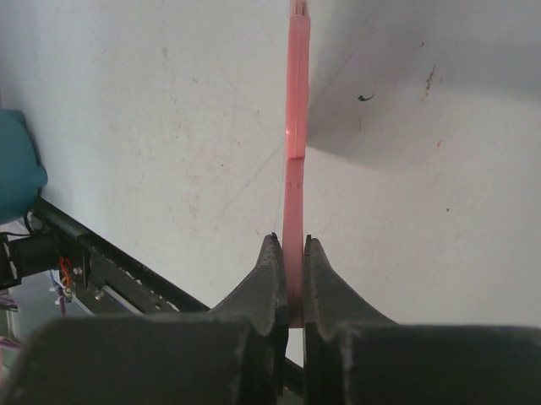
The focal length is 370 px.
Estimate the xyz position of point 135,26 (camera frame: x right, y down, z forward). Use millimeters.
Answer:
(-150, -197, 419)

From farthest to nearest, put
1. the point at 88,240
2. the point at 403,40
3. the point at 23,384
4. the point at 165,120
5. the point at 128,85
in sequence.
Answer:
1. the point at 88,240
2. the point at 128,85
3. the point at 165,120
4. the point at 403,40
5. the point at 23,384

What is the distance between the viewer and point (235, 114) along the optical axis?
1.130 feet

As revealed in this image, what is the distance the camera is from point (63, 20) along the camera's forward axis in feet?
1.71

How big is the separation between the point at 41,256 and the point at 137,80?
36.2cm

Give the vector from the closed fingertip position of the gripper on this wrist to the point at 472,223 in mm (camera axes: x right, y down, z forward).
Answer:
(121, -4, 77)

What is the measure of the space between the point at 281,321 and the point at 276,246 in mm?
57

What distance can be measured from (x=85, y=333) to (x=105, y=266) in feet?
1.92

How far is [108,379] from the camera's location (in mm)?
32

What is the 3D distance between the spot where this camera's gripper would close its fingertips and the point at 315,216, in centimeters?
15.9

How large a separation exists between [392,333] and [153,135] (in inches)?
17.12

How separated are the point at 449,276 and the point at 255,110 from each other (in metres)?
0.21

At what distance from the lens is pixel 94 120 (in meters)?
0.51

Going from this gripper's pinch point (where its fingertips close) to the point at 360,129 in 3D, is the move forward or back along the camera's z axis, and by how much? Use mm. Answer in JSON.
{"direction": "forward", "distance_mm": 117}

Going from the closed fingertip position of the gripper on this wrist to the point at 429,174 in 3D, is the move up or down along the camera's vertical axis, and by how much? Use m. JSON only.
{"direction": "up", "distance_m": 0.036}

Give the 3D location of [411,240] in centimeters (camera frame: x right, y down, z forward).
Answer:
(10.2, 2.7, 25.5)

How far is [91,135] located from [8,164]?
0.599 ft

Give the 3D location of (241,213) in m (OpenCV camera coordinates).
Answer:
(-0.028, 0.010, 0.362)

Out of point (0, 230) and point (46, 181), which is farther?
point (0, 230)

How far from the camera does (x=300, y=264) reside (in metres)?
0.11

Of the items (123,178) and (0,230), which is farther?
(0,230)

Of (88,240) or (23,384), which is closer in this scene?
(23,384)

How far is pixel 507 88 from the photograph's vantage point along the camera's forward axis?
20.1 cm

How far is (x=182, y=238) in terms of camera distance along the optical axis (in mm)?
432

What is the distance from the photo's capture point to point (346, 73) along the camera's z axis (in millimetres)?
266

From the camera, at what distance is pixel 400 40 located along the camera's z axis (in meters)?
0.24

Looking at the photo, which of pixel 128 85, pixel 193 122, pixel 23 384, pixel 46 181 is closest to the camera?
pixel 23 384
